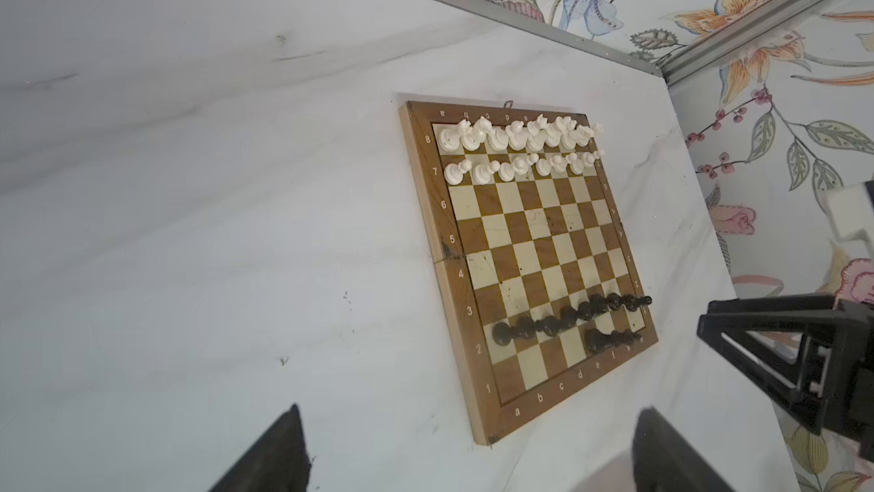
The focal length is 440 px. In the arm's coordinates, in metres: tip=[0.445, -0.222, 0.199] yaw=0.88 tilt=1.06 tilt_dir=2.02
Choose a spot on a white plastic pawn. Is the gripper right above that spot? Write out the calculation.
White plastic pawn: at (458, 169)
Spot straight below the gripper: (253, 427)
Gap right in the image ~ 0.110 m
Gap up in the image ~ 0.166 m
Image right, in the arm's axes = (cos(yaw), sin(yaw)) = (cos(0.88), sin(0.88)) = (0.637, 0.771)
Image up, in the arm's axes = (-sin(yaw), cos(yaw)) = (-0.771, 0.637)
Move = gap right * image right + gap up * image up = 0.110 * (0.637, 0.771) + 0.166 * (-0.771, 0.637) = (-0.058, 0.191) m
New position = tip + move = (0.445, -0.222) + (-0.058, 0.191) = (0.387, -0.031) m
Distance to move = sqrt((-0.058)**2 + 0.191**2) = 0.200 m
Lined up (within 0.02 m)? 0.200 >= 0.02, so no
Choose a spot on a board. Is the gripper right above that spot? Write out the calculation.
Board: at (526, 239)
Spot straight below the gripper: (253, 427)
Gap right in the image ~ 0.189 m
Gap up in the image ~ 0.132 m
Image right, in the arm's axes = (cos(yaw), sin(yaw)) = (cos(0.88), sin(0.88)) = (0.637, 0.771)
Image up, in the arm's axes = (-sin(yaw), cos(yaw)) = (-0.771, 0.637)
Move = gap right * image right + gap up * image up = 0.189 * (0.637, 0.771) + 0.132 * (-0.771, 0.637) = (0.019, 0.230) m
New position = tip + move = (0.445, -0.222) + (0.019, 0.230) = (0.464, 0.008) m
Distance to move = sqrt(0.019**2 + 0.230**2) = 0.231 m
Lined up (within 0.02 m)? 0.231 >= 0.02, so no
